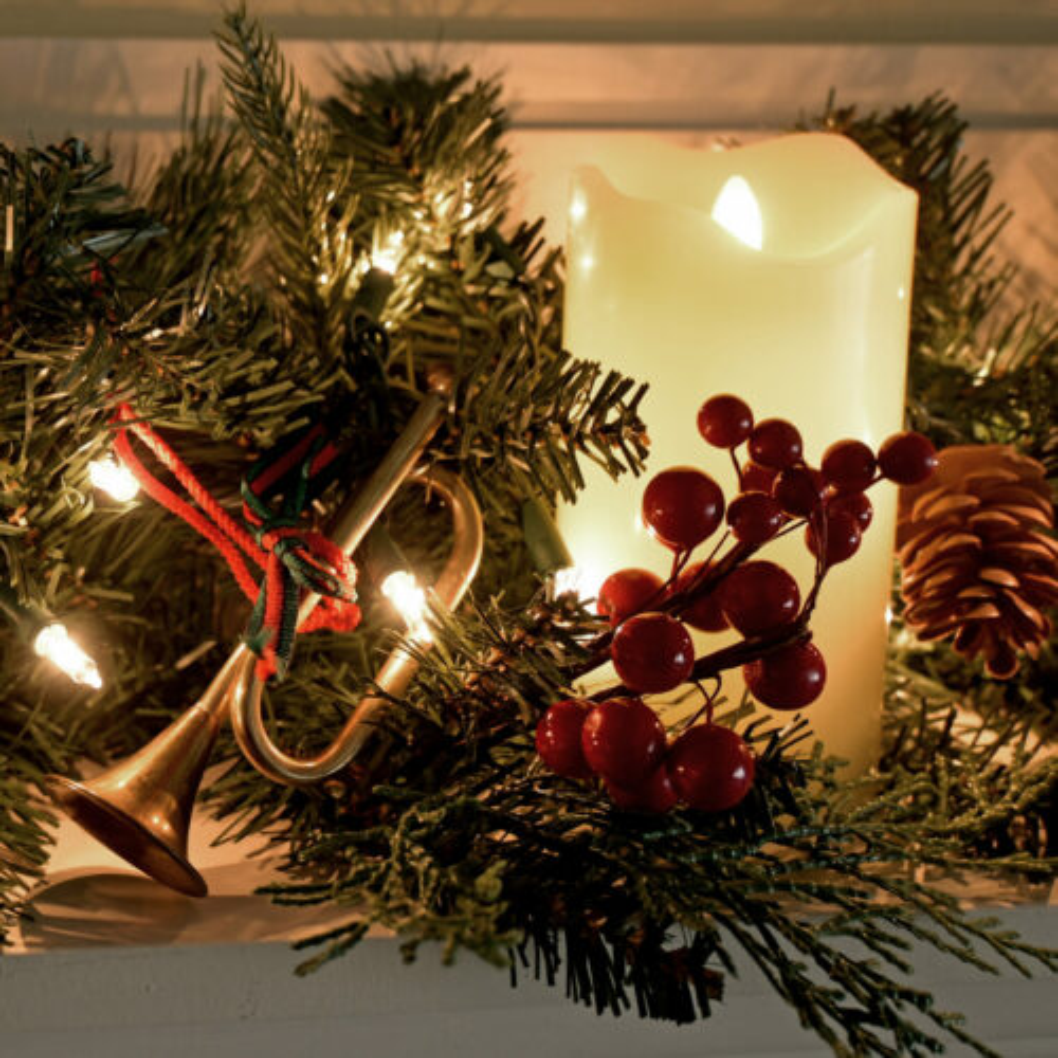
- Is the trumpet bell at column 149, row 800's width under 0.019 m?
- no
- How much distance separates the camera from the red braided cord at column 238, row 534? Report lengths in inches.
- 14.5 in
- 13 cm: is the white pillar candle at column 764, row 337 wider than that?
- no
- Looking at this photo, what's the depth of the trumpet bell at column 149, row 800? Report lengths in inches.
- 14.2 in
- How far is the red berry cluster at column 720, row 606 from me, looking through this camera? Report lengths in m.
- 0.351 m
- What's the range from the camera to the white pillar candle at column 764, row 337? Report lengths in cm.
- 38.3 cm
